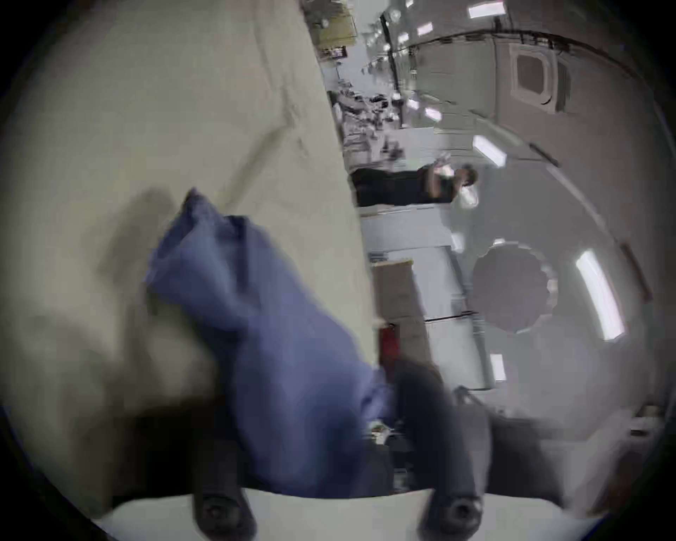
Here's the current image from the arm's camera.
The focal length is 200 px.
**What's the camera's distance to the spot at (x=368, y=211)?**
Around 380.0 centimeters.

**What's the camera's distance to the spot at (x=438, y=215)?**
Around 334.2 centimeters.

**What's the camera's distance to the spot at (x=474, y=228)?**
Around 728.4 centimeters.

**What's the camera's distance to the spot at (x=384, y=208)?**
Around 376.8 centimeters.

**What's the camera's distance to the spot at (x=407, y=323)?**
Around 125.0 centimeters.

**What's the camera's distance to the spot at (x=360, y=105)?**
Around 275.3 centimeters.

